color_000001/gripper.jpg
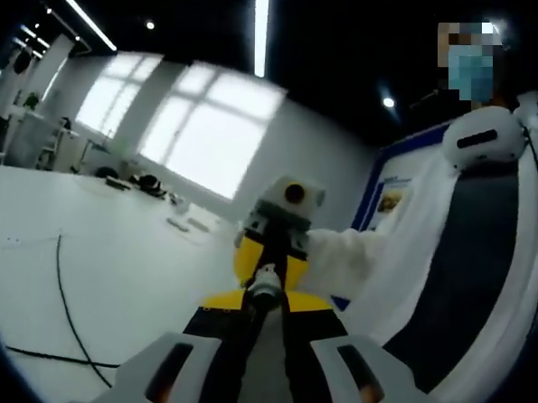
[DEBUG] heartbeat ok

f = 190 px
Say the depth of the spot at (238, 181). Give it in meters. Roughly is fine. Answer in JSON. {"estimate_m": 2.4}
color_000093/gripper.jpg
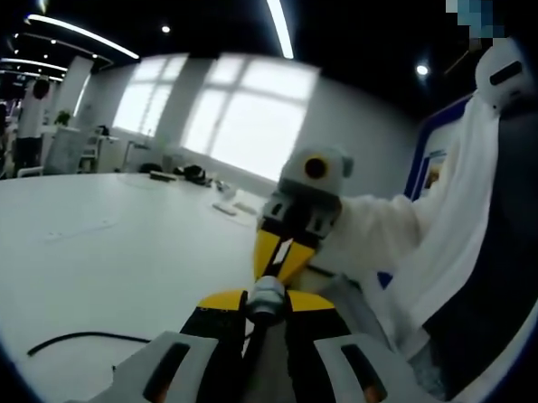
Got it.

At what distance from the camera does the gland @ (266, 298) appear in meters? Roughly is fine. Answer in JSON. {"estimate_m": 0.1}
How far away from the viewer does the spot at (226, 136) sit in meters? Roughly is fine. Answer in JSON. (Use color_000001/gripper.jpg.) {"estimate_m": 2.4}
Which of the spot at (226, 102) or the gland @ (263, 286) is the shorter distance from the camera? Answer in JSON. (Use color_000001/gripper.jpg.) {"estimate": "gland @ (263, 286)"}
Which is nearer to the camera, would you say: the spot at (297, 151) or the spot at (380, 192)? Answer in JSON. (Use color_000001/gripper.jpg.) {"estimate": "spot at (380, 192)"}
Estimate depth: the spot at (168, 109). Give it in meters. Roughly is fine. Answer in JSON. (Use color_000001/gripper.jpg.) {"estimate_m": 2.3}
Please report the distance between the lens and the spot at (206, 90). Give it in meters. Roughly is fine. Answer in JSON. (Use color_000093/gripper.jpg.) {"estimate_m": 2.5}
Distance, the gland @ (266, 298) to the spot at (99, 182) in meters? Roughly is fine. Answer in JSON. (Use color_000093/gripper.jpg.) {"estimate_m": 1.2}
